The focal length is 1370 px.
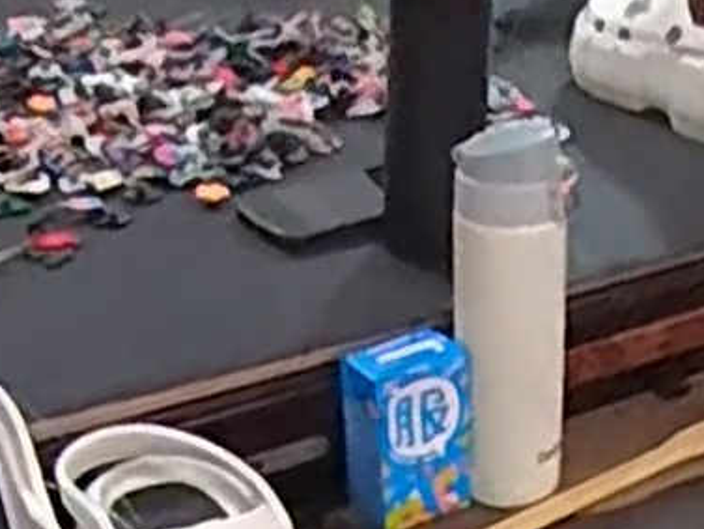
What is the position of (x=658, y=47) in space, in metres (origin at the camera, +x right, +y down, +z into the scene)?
(0.245, -0.172, 1.111)

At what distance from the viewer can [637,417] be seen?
0.942 metres

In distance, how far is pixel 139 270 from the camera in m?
0.870

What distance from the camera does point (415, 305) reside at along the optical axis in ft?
2.832

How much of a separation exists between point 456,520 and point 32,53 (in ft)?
2.079

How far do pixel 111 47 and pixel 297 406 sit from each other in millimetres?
556

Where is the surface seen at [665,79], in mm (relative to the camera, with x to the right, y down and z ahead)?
(250, -147, 1105)

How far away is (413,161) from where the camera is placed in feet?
2.984

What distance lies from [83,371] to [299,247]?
0.572ft

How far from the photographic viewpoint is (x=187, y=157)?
1.028 metres

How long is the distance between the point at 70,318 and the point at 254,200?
0.653 ft

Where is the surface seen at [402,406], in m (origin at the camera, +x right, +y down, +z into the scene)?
(0.029, 0.082, 0.783)

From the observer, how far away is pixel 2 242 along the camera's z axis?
90.6 centimetres

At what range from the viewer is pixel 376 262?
35.48 inches

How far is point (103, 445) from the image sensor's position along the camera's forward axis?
69.2 centimetres

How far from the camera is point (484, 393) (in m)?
0.815

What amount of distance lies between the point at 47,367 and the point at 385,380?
0.207 metres

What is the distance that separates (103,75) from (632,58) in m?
0.445
